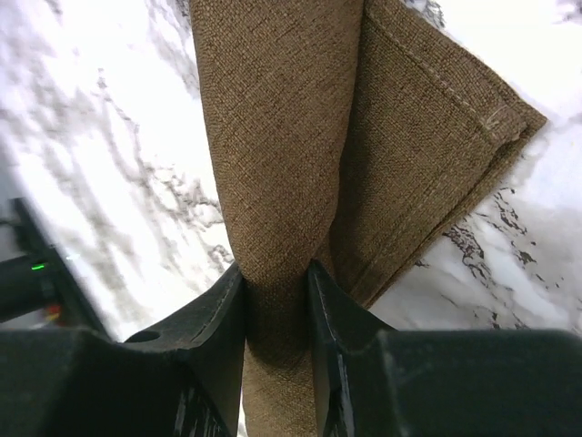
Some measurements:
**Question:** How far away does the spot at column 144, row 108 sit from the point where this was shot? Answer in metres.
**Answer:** about 0.222 m

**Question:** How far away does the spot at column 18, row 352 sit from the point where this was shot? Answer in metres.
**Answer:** about 0.033 m

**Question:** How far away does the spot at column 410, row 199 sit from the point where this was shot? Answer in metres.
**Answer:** about 0.130 m

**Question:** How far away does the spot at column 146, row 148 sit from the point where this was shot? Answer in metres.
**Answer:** about 0.231 m

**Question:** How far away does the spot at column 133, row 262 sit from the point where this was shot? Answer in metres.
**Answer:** about 0.279 m

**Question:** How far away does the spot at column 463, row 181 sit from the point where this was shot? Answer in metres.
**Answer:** about 0.118 m

